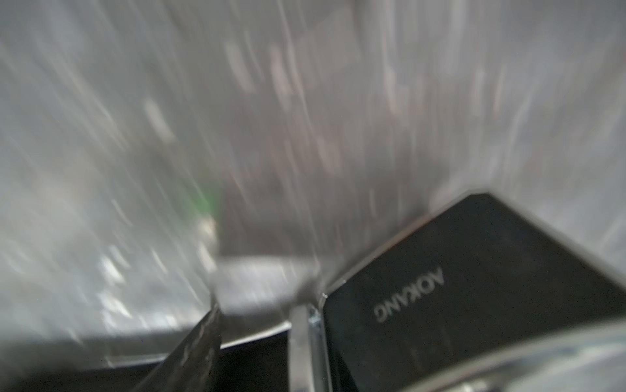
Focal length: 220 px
**Question:** For this image, determine the depth of the surface at column 181, row 200. [mm] Number only.
**Answer:** 70

**Question:** Give me the direct distance from the surface at column 316, row 136 to the surface at column 181, row 200. [mm] Number only.
**Answer:** 46

**Question:** how far away is the surface at column 128, row 276 from the camera in this shot
[mm] Number only.
**Answer:** 83

**Question:** How long would a straight line from the surface at column 128, row 276 to the surface at column 216, row 340 be? [mm] Number only.
**Answer:** 40

**Question:** Which one's nearer, the surface at column 216, row 340 or the surface at column 316, row 136?
**Answer:** surface at column 316, row 136

